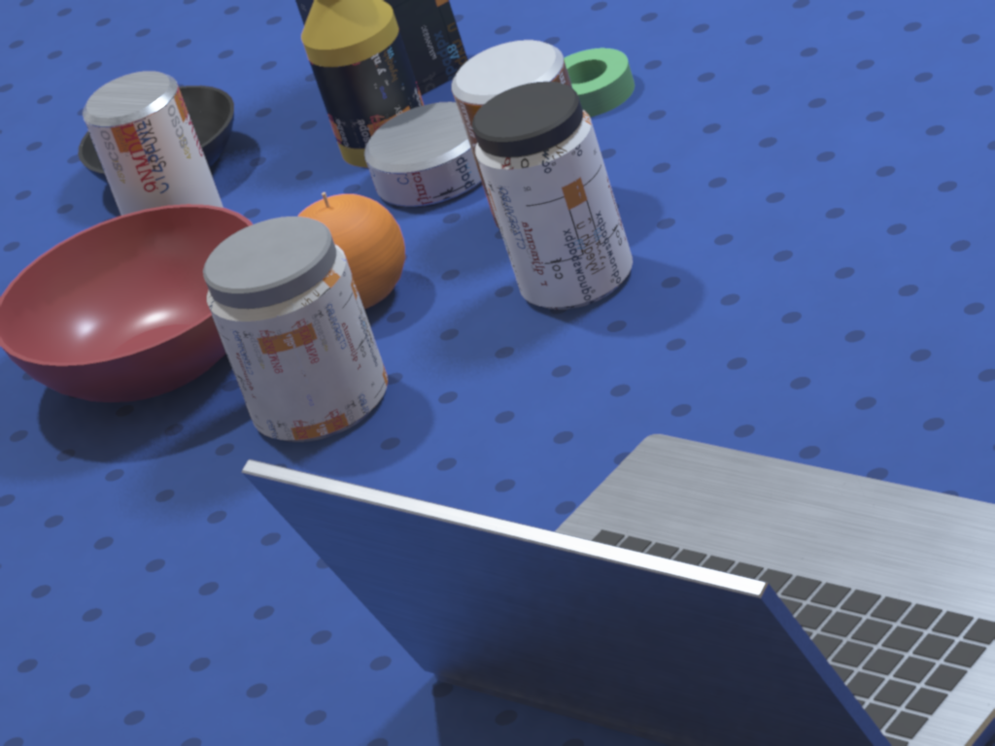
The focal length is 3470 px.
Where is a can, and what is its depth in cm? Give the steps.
Position in the image: (148, 144)
Endpoints: (121, 76), (169, 205)
Apparent size = sqrt((169 - 121)^2 + (205 - 76)^2) = 138 px
Actual size ≈ 9.2 cm
Depth = focal length * actual size / apparent size = 3470 * 9.2 / 138 = 231.3 cm
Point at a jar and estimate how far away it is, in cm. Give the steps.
Position in the image: (551, 195)
Endpoints: (517, 87), (586, 304)
Apparent size = sqrt((586 - 517)^2 + (304 - 87)^2) = 228 px
Actual size ≈ 14.1 cm
Depth = focal length * actual size / apparent size = 3470 * 14.1 / 228 = 214.6 cm
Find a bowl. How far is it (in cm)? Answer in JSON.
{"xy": [120, 305], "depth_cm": 228.8}
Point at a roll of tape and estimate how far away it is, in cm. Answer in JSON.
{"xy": [600, 79], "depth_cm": 235.7}
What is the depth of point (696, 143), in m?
2.289
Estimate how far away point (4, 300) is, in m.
2.240
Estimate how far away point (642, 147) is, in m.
2.304
